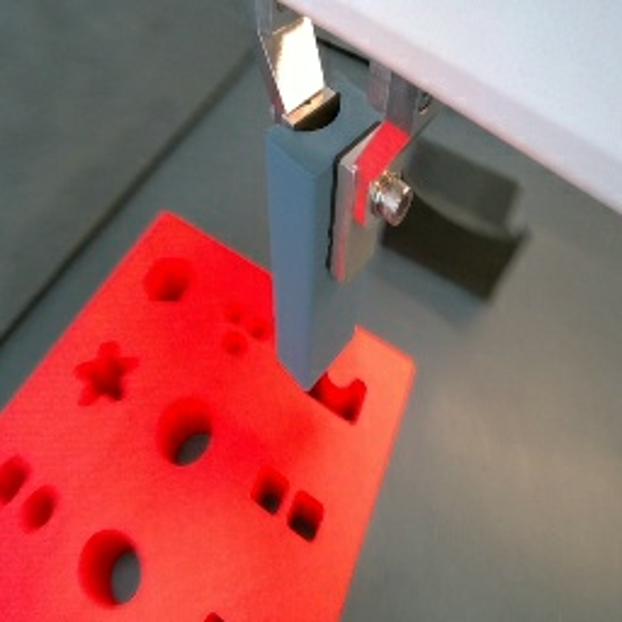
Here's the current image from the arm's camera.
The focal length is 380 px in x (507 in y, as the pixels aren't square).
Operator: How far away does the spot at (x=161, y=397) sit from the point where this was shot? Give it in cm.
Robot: Close to 25.5 centimetres.
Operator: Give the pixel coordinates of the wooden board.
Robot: I don't see any wooden board in this image.
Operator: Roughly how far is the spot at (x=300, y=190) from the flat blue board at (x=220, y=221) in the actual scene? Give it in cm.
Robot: This image doesn't seem to have a flat blue board in it.
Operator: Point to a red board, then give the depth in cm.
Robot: (x=146, y=487), 23.0 centimetres
